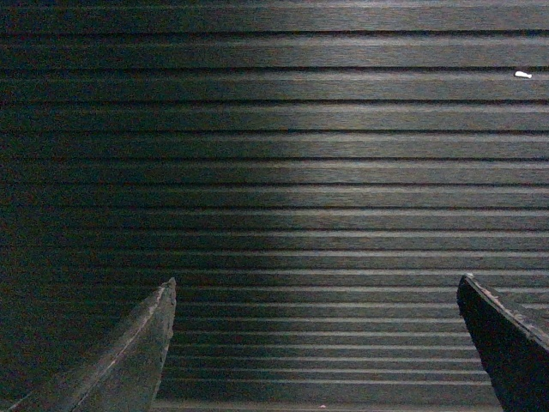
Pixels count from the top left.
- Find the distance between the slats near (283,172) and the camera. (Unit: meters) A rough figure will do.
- Its depth is about 0.30m.
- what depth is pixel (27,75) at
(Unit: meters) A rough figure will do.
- 0.26m or so.
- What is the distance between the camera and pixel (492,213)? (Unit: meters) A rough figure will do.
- Close to 0.31m.
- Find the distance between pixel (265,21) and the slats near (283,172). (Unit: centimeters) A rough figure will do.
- Roughly 11cm.
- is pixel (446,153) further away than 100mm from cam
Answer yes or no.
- yes
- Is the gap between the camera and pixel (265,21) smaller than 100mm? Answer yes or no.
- no
